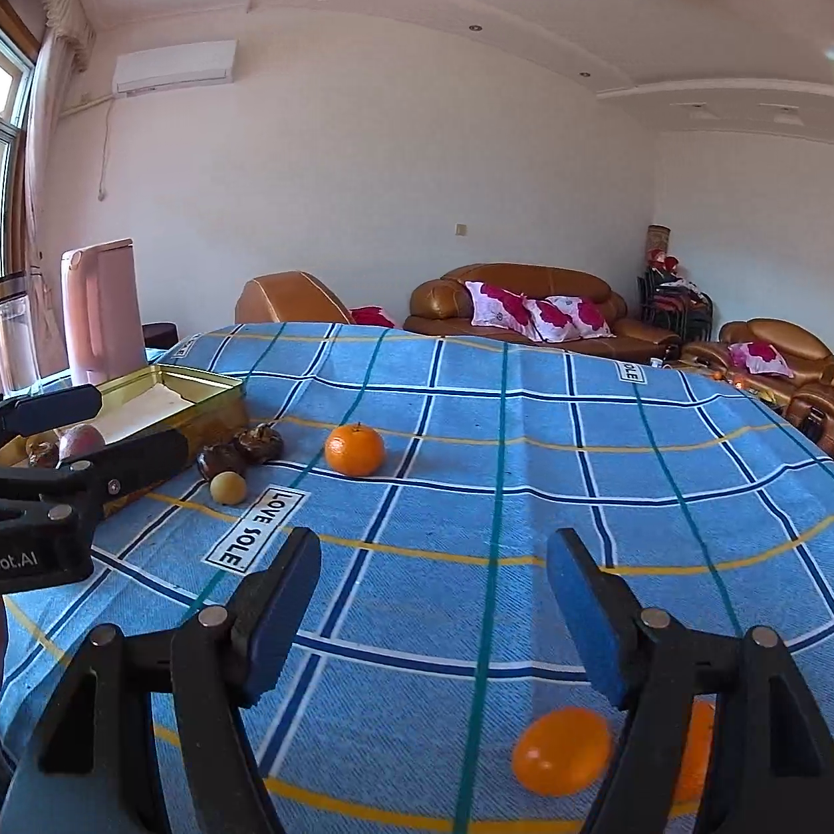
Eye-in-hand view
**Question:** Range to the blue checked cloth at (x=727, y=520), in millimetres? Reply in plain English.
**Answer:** The blue checked cloth at (x=727, y=520) is at a depth of 250 millimetres.

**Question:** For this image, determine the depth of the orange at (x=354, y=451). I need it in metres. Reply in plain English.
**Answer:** The estimated depth of the orange at (x=354, y=451) from the camera is 0.31 metres.

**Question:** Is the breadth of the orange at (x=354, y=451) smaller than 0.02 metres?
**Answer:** no

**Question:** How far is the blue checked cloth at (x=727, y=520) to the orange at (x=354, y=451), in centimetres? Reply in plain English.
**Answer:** Between the blue checked cloth at (x=727, y=520) and the orange at (x=354, y=451), the distance is 30 centimetres.

